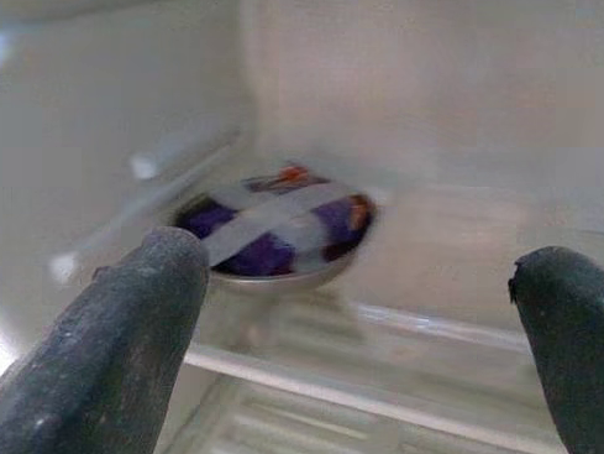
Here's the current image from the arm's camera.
Find the distance between the point at (x=182, y=450) and the camera.
=> 42 cm
Depth to the bowl at (x=274, y=224), please.
=> 36 cm
the camera and the point at (x=363, y=433) more than 30 cm apart?
=> yes
Looking at this photo, what's the depth of the point at (x=278, y=288)?
=> 31 cm
